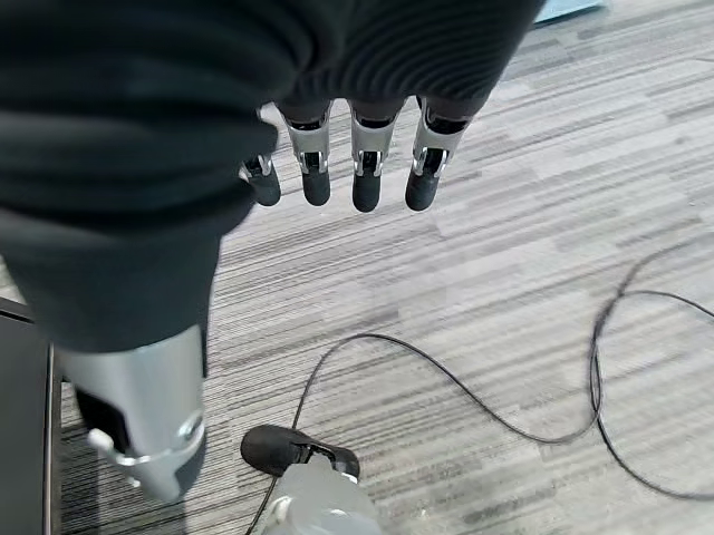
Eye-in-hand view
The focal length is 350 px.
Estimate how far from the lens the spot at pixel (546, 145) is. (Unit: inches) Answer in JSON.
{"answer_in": 27.7}
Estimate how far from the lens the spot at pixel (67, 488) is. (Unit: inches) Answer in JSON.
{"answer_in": 21.5}
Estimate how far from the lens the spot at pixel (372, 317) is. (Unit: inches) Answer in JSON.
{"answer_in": 24.3}
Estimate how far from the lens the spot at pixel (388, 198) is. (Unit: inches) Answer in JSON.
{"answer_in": 27.4}
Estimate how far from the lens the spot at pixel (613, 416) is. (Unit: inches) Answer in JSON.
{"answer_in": 21.1}
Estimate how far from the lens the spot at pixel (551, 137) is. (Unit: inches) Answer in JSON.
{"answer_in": 27.9}
